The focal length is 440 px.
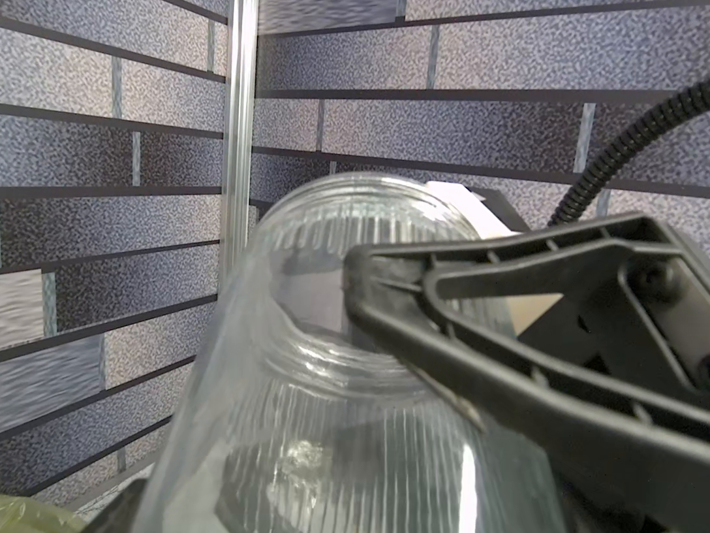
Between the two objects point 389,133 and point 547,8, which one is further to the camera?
point 389,133

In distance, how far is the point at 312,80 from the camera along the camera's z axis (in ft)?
2.123

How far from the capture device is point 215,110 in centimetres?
69.5

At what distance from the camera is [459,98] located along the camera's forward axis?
0.541 m

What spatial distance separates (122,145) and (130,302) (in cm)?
20.9

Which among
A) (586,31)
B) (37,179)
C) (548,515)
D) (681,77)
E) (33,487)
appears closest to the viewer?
(548,515)

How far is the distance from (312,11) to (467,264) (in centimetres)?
65.0

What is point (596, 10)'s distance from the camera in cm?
45.7

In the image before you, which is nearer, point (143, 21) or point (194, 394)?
point (194, 394)

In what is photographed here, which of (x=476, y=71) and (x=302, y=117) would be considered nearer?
(x=476, y=71)

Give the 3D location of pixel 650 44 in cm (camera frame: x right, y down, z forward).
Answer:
(29.4, -20.9, 44.1)

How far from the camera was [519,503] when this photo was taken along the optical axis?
0.263ft

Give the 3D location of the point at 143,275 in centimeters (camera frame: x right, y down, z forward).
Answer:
(-31.4, 1.1, 64.1)

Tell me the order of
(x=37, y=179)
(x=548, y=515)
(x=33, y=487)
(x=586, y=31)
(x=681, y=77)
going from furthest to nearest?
1. (x=33, y=487)
2. (x=37, y=179)
3. (x=586, y=31)
4. (x=681, y=77)
5. (x=548, y=515)

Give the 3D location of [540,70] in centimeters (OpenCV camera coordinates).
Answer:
(20.7, -20.7, 49.2)

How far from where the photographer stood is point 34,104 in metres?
0.478

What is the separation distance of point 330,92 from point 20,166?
399mm

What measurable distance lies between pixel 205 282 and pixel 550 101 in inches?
22.58

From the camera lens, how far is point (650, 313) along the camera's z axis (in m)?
0.092

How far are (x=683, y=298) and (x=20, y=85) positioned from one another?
0.603m

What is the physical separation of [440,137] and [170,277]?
45.1 cm

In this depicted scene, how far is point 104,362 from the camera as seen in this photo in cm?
61.3

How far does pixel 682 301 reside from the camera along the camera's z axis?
8.8 cm
